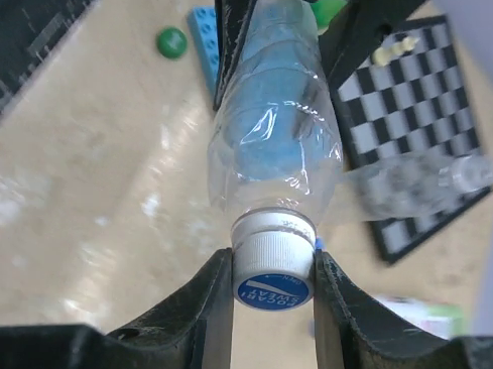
Q1. Sliding a ruler held flat across the picture from its top edge downward, which of the blue baseplate or the bottle seen at (275, 145) does the ruler reach first?
A1. The blue baseplate

Q2. Scanning the photo from top to bottom, do you reach the blue baseplate before the bottle seen at (275, 145)?
A2. Yes

Q3. Would an on-camera flash light the bottle seen at (275, 145) less strongly than the blue baseplate?
A3. No

Q4. Would the bottle seen at (275, 145) need a longer hook than the blue baseplate to pull it in to the camera?
A4. No

